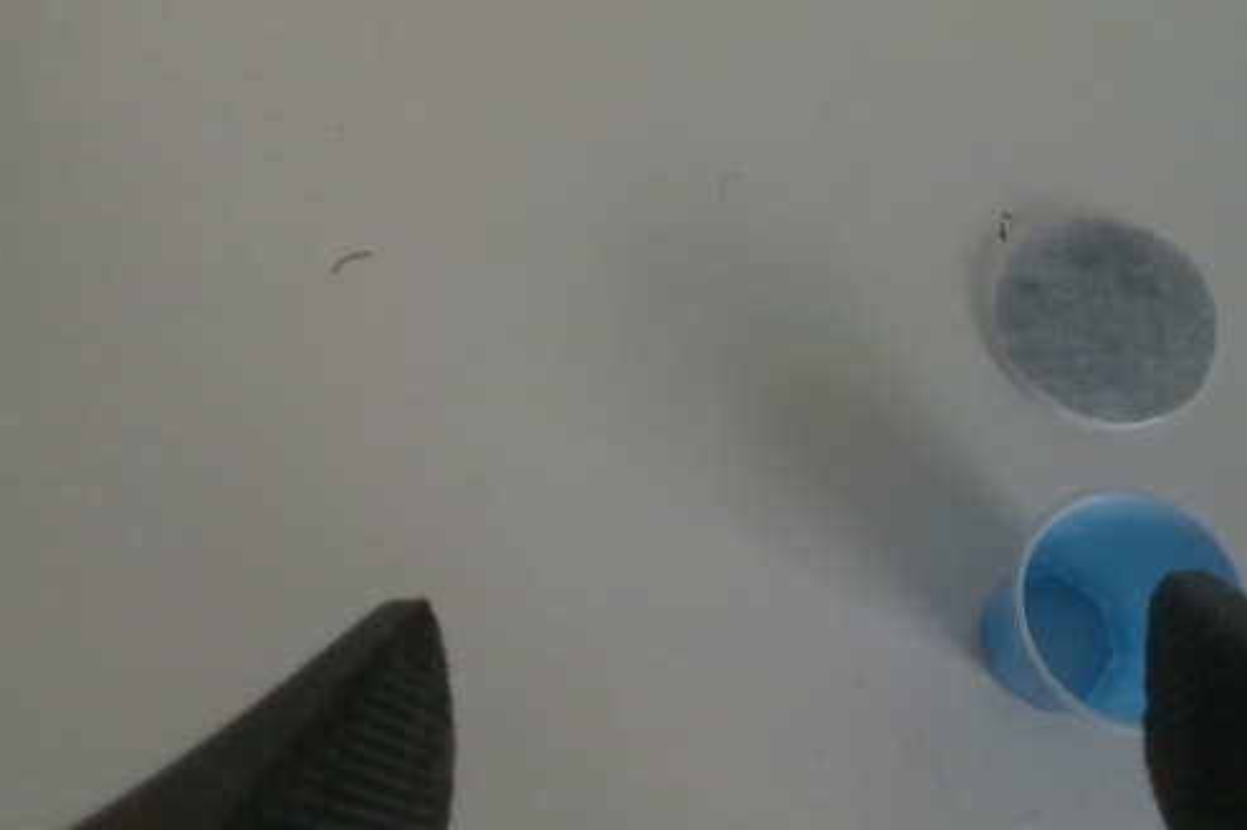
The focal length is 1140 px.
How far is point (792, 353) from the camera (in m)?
0.444
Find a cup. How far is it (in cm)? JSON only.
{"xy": [1111, 641], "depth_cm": 40.3}
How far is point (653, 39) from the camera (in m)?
0.496
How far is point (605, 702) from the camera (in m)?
0.383
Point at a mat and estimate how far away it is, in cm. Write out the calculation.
Pixel: (1101, 320)
Endpoints: (998, 284), (1212, 356)
Size in the image = √((1212 - 998)² + (356 - 284)²) = 226 px
Physical size ≈ 8.9 cm
Distance = focal length × physical size / size in the image = 1140 × 8.9 / 226 = 44.9 cm
